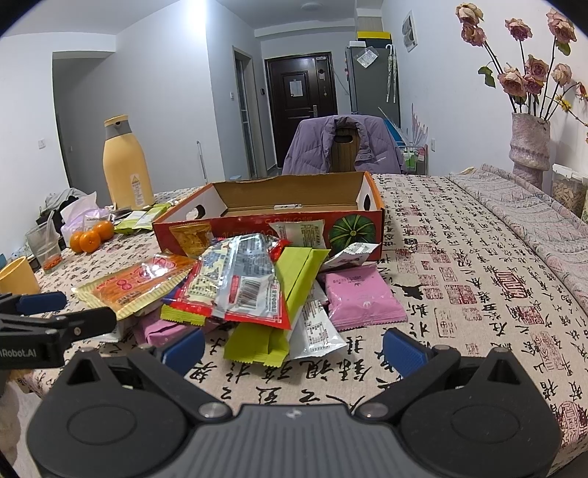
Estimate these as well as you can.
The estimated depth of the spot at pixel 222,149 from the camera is 2775 millimeters.
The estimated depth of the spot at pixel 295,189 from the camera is 537 millimeters.
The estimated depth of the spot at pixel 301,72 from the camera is 3886 millimeters.
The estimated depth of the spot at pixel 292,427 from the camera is 51 millimeters.
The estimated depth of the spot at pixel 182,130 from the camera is 2624 millimeters.
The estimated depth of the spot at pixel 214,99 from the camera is 2450 millimeters.
